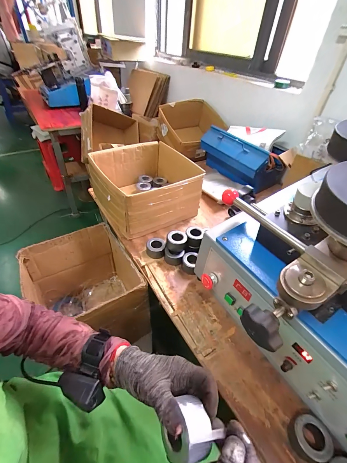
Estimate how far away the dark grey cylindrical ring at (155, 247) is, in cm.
71.2
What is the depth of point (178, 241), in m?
0.675
